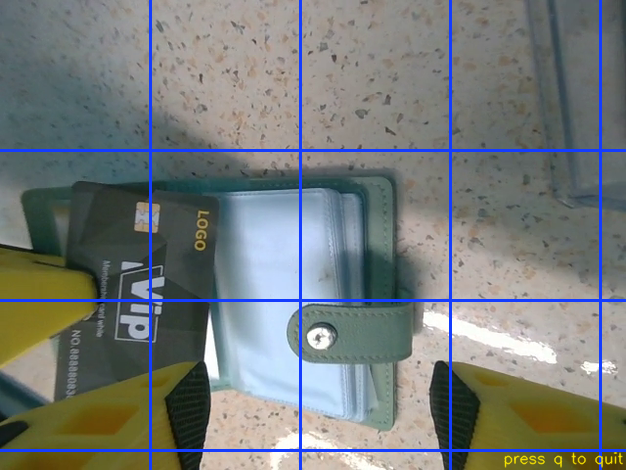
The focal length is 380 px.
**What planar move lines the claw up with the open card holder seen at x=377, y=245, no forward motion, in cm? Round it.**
Go 2 centimetres right and 1 centimetre up.

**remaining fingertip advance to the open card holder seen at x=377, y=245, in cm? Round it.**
The open card holder seen at x=377, y=245 is 6 centimetres ahead.

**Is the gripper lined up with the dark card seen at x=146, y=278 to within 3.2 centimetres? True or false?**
False.

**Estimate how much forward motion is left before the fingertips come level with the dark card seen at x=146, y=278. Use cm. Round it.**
5 centimetres ahead.

